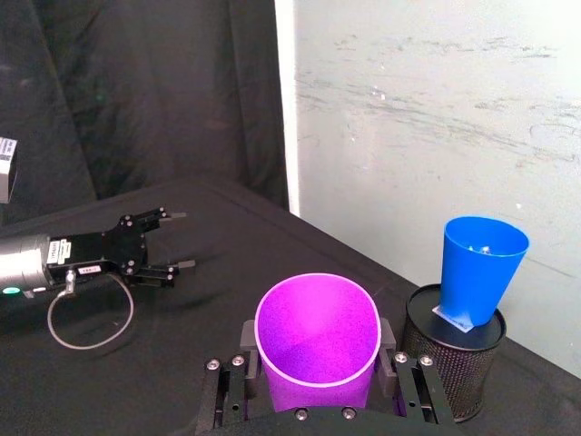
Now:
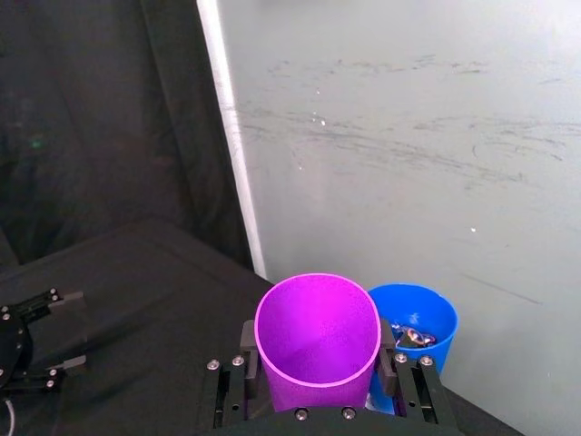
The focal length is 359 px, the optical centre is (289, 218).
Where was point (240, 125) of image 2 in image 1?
[297, 95]
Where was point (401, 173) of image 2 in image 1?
[455, 149]
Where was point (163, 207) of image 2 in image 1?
[221, 164]
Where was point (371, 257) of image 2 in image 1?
[412, 227]
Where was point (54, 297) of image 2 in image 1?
[163, 214]
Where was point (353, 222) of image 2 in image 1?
[399, 194]
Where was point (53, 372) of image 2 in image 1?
[170, 269]
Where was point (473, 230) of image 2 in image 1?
[518, 206]
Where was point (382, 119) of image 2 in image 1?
[444, 96]
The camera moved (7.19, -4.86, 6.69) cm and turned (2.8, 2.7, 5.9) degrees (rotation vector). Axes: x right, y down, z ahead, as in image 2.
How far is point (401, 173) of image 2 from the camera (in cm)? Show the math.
In image 1: (455, 149)
Lens distortion: small
With the camera's turn undone = (455, 149) rotated by (-2.8, -2.7, -5.9) degrees = (427, 153)
Disparity in x = 427 − 401 = 26 px
Pixels from centre = 427 − 289 = 138 px
Depth = (focal length × move right − pixels from centre × move ahead) ÷ disparity = (359 × 7.19 − 138 × 6.69) ÷ 26 = (2581.21 − 923.22) ÷ 26 = 1657.99 ÷ 26 = 63.8 cm
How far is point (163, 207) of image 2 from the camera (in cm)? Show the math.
In image 1: (221, 164)
Lens distortion: small
With the camera's turn undone = (221, 164) rotated by (-2.8, -2.7, -5.9) degrees = (199, 189)
Disparity in x = 199 − 163 = 36 px
Pixels from centre = 199 − 289 = -90 px
Depth = (focal length × move right − pixels from centre × move ahead) ÷ disparity = (359 × 7.19 − (-90) × 6.69) ÷ 36 = (2581.21 − (-602.1)) ÷ 36 = 3183.31 ÷ 36 = 88.4 cm
